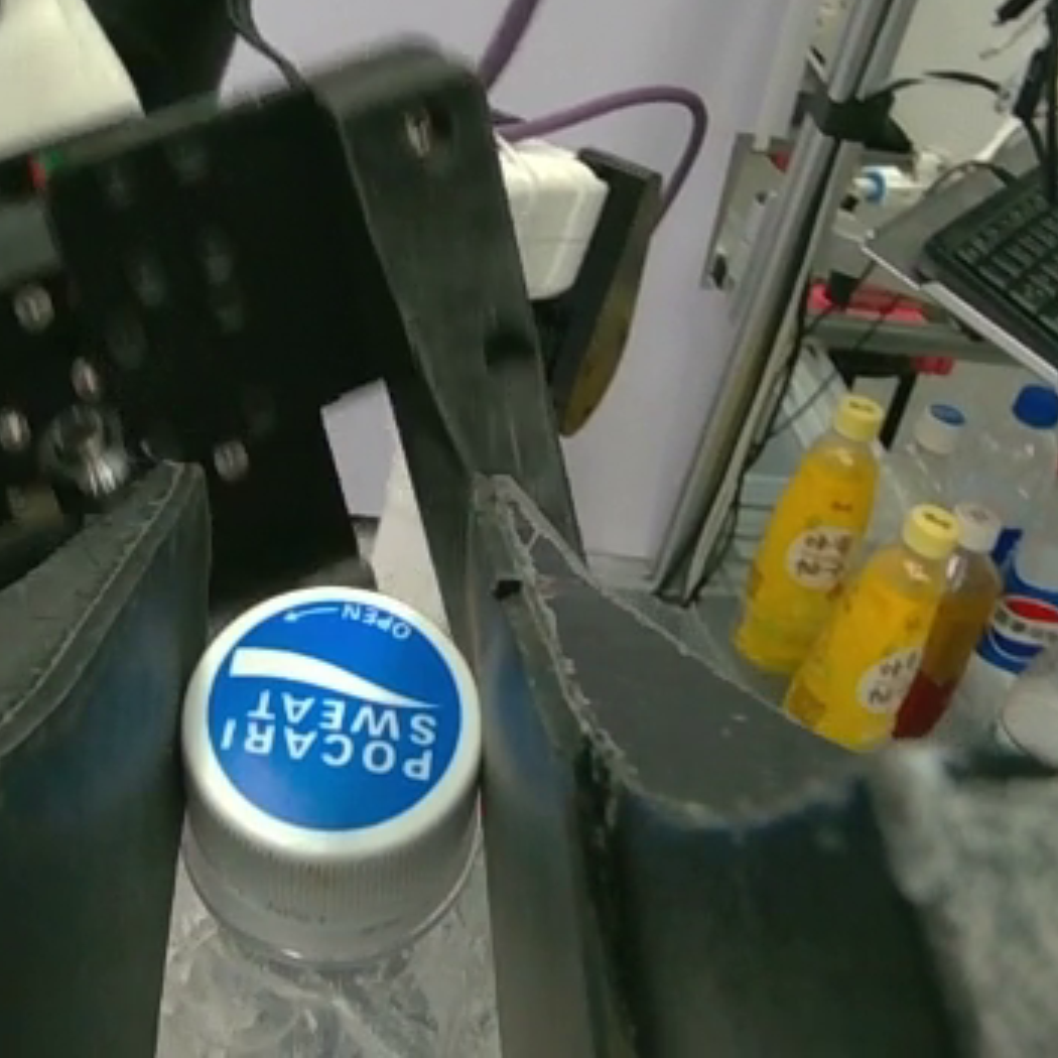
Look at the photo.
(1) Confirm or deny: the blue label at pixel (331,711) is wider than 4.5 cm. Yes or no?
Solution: No.
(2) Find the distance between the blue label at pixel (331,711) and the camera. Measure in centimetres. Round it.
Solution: I'd estimate 12 cm.
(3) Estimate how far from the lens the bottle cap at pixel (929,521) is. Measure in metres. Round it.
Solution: It's roughly 0.77 m from the lens.
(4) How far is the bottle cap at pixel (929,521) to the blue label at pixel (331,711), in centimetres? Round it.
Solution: That's roughly 73 cm.
